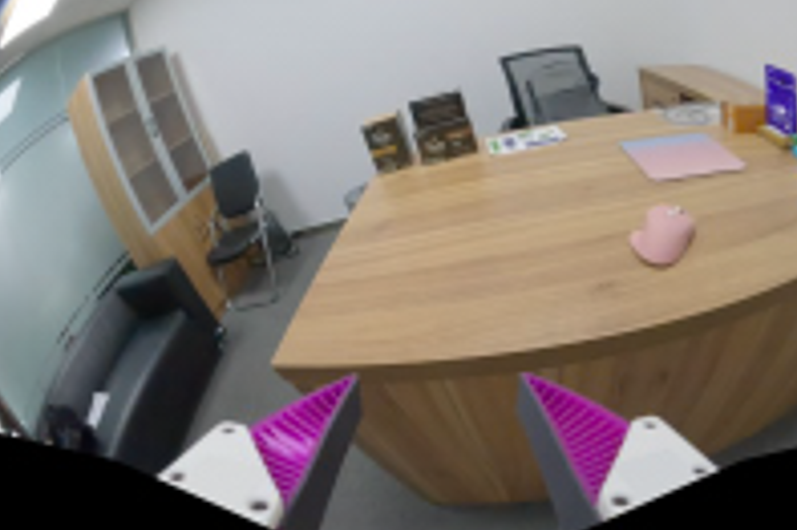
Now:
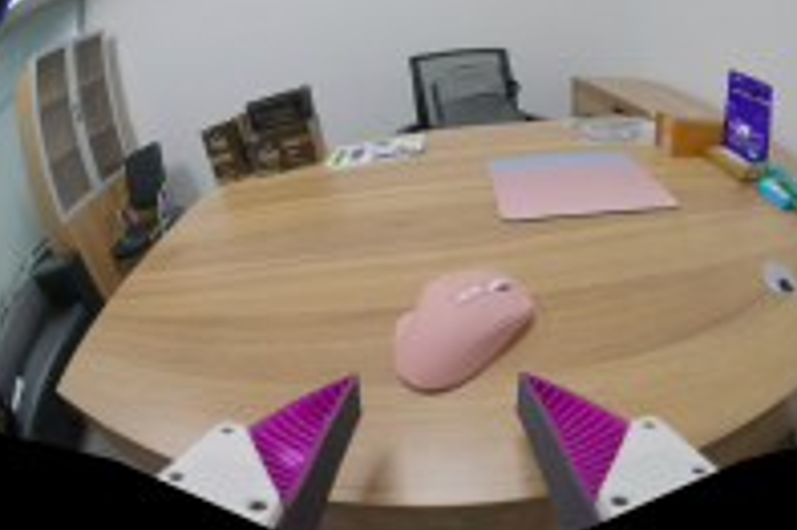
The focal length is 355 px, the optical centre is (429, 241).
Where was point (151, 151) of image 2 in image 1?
[240, 160]
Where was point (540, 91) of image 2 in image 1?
[611, 84]
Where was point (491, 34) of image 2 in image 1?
[561, 32]
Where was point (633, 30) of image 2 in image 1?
[678, 19]
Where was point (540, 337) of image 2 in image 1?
[700, 238]
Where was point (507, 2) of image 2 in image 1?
[570, 2]
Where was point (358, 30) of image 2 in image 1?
[440, 35]
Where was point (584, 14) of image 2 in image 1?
[636, 8]
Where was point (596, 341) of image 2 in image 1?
[726, 238]
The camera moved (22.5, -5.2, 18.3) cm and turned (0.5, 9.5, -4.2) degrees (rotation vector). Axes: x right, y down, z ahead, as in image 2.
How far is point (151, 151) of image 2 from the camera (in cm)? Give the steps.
In image 1: (240, 160)
Lens distortion: too large to triangulate
Depth ≈ 159.7 cm
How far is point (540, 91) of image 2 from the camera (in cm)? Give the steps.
In image 1: (611, 84)
Lens distortion: too large to triangulate
Depth ≈ 172.7 cm
